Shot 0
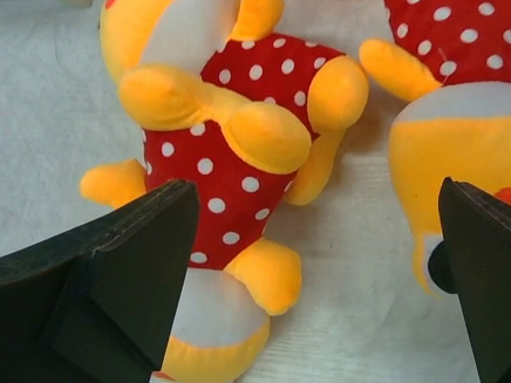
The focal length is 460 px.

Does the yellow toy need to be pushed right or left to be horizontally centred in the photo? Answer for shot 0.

left

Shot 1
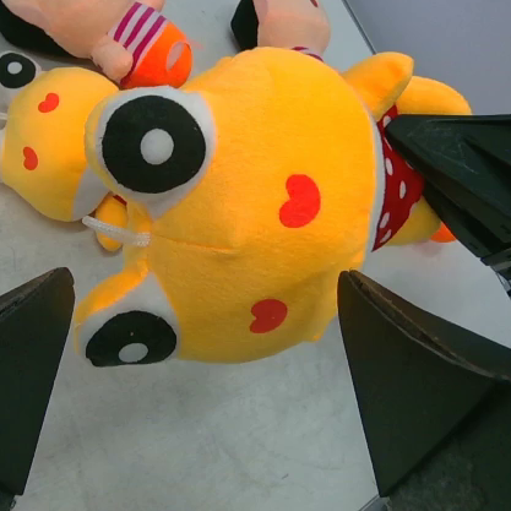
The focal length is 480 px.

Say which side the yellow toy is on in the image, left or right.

left

